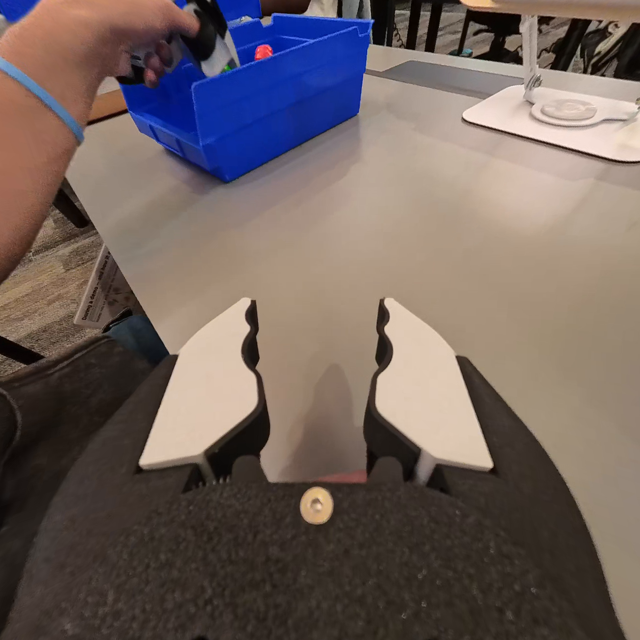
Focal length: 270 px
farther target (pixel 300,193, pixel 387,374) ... Pixel 300,193
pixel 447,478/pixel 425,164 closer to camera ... Pixel 447,478
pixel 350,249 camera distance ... 25.8 centimetres
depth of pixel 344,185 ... 32.3 centimetres
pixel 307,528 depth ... 4.6 centimetres
